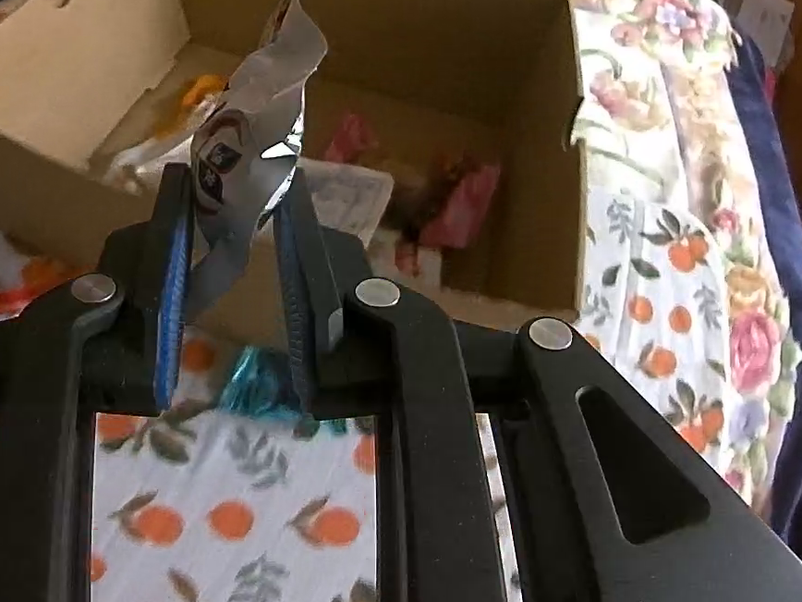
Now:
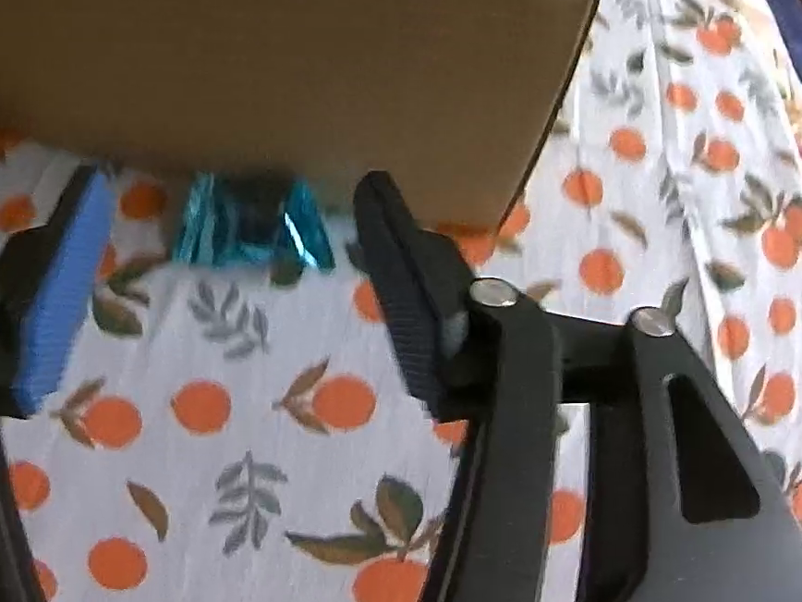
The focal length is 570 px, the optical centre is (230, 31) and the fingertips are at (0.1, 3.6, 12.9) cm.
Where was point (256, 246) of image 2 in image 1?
[288, 408]
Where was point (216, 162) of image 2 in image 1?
[260, 336]
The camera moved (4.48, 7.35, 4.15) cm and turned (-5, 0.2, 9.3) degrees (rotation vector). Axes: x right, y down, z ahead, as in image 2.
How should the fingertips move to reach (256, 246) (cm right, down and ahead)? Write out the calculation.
In image 1: (288, 408)
Lens distortion: too large to triangulate
Depth ~ 20.1 cm
Right of the camera ~ 0.9 cm
Down from the camera ~ 8.0 cm
From the fingertips = (right, down, depth) - fingertips = (0.9, 8.0, 20.1) - (0.1, 3.6, 12.9) = (0.8, 4.4, 7.2) cm
Would the fingertips close on that exact spot? no
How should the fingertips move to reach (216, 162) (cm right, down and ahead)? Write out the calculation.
In image 1: (260, 336)
Lens distortion: too large to triangulate
Depth ~ 22.0 cm
Right of the camera = (x - centre x) * depth / focal length = (216 - 230) * 22.0 / 570 = -0.5 cm
Down from the camera = (y - centre y) * depth / focal length = (162 - 31) * 22.0 / 570 = 5.1 cm
From the fingertips = (right, down, depth) - fingertips = (-0.5, 5.1, 22.0) - (0.1, 3.6, 12.9) = (-0.6, 1.5, 9.1) cm
Would the fingertips close on that exact spot? no
